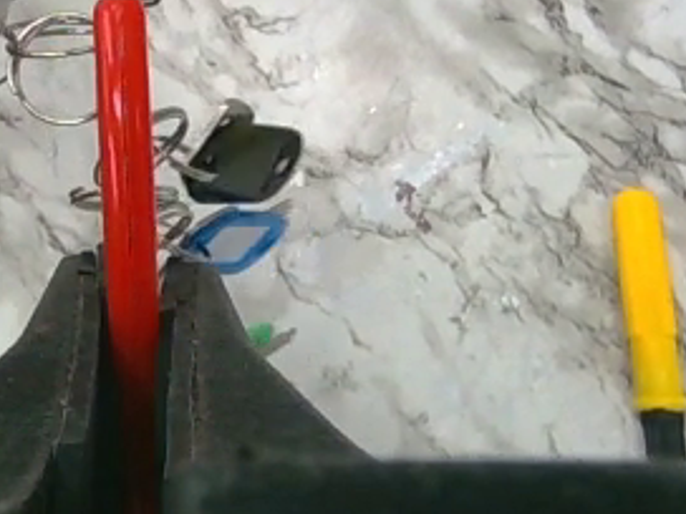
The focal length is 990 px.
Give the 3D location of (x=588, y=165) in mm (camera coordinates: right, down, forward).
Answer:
(97, -38, 410)

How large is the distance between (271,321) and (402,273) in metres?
0.058

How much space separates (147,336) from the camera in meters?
0.116

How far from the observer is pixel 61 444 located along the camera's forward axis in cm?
7.9

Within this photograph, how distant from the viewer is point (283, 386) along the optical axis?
3.72 inches

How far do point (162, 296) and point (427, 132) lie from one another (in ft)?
1.033

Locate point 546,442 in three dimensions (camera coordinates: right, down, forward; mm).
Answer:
(74, 68, 392)

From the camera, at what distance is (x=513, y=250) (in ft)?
1.341

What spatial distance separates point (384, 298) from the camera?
0.415m

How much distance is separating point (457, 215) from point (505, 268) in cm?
2.9

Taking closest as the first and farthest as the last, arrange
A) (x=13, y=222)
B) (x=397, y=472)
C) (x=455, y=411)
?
(x=397, y=472)
(x=455, y=411)
(x=13, y=222)

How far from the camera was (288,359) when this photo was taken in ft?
1.371

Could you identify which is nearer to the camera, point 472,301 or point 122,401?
point 122,401

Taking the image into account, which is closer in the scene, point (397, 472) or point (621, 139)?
point (397, 472)

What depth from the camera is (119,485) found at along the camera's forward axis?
112mm

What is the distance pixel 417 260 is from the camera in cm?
41.6

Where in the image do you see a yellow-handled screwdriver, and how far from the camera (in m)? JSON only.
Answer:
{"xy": [641, 298], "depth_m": 0.380}

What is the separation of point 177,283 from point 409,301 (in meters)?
0.290
